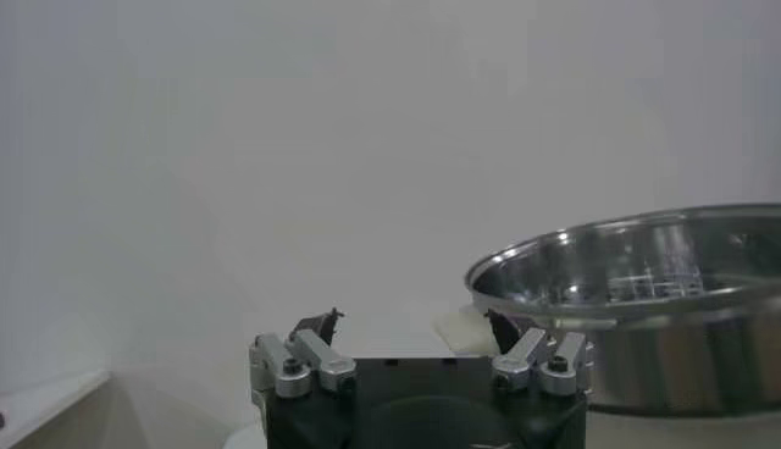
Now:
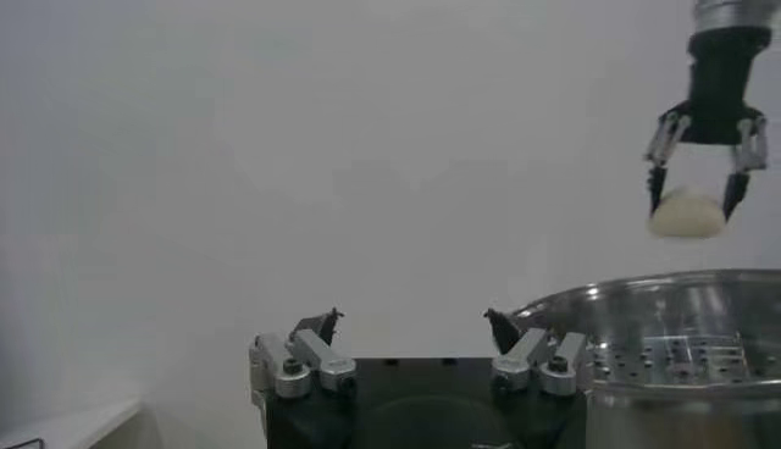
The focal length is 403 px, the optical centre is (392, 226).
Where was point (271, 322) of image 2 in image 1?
[241, 284]
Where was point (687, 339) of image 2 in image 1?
[651, 278]
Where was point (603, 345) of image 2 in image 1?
[573, 289]
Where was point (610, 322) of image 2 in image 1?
[579, 267]
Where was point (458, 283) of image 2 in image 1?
[430, 238]
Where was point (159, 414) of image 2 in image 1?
[129, 382]
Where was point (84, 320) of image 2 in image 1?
[40, 290]
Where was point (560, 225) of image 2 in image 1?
[531, 176]
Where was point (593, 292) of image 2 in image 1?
[564, 237]
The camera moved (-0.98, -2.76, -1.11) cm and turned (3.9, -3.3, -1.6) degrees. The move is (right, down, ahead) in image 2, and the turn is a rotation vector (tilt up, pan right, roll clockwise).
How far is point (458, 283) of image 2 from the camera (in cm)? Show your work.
In image 1: (430, 238)
Lens distortion: small
With the camera's turn undone = (430, 238) rotated by (-3.9, 3.3, 1.6) degrees = (453, 267)
Parallax in y = 267 - 283 = -16 px
Pixels from centre = 267 - 226 = 41 px
Depth = (focal length * move down - pixels from centre * move ahead) / parallax = (403 * (-2.76) - 41 * (-1.11)) / (-16) = (-1112.28 - (-45.51)) / (-16) = -1066.77 / (-16) = 66.7 cm
